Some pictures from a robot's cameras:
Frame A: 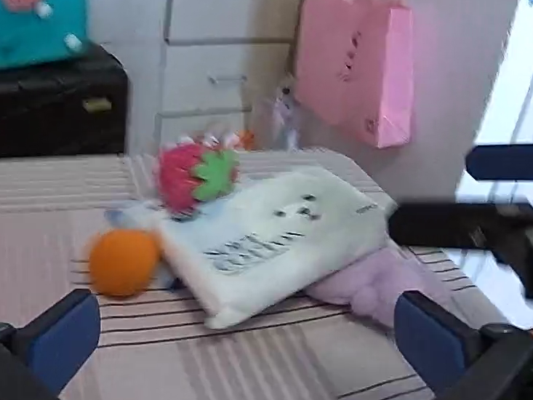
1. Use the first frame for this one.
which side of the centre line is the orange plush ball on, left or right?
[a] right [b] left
b
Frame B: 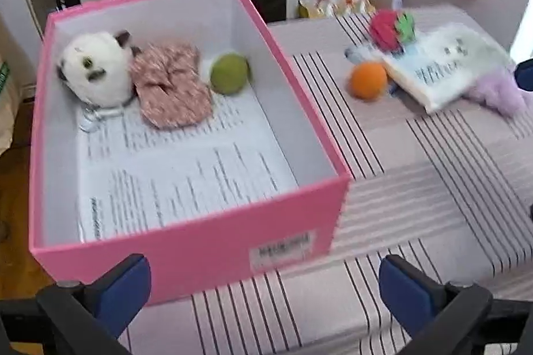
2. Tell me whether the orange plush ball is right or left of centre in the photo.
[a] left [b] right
b
